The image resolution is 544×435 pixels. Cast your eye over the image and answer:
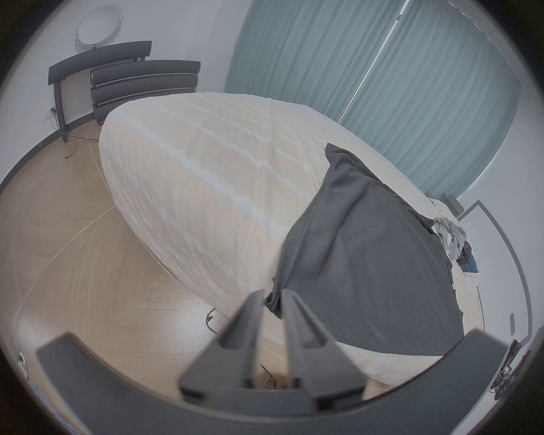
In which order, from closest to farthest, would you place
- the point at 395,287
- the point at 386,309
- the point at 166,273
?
the point at 386,309, the point at 395,287, the point at 166,273

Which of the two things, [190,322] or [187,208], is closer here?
[187,208]

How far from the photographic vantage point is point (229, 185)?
0.520 feet

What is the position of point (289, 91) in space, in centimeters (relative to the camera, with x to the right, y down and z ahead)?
(20.9, -141.8, 133.7)

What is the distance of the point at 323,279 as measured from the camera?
0.132 m

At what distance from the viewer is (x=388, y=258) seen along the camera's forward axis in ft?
0.573

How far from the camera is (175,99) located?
26.7 cm

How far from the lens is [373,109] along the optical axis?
105.1cm

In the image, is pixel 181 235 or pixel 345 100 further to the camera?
pixel 345 100

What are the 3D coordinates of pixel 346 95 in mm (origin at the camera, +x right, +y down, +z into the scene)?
(757, -1220, 1104)

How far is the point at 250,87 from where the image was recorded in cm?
148.6

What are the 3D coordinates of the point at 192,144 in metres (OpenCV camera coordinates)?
(-0.110, -0.103, 0.179)

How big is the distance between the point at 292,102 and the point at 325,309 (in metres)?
1.908

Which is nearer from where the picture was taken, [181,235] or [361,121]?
[181,235]

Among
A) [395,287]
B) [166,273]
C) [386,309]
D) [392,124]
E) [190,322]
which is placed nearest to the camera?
[386,309]

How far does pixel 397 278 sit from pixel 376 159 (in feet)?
2.539

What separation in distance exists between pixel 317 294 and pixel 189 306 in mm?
448

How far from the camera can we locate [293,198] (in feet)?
0.596

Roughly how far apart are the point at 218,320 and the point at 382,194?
0.586 m

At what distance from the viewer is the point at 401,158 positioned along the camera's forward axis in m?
1.160

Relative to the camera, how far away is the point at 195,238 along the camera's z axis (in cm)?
14.6

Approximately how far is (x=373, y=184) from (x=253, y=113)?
0.365 metres

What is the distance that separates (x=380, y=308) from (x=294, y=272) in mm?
122
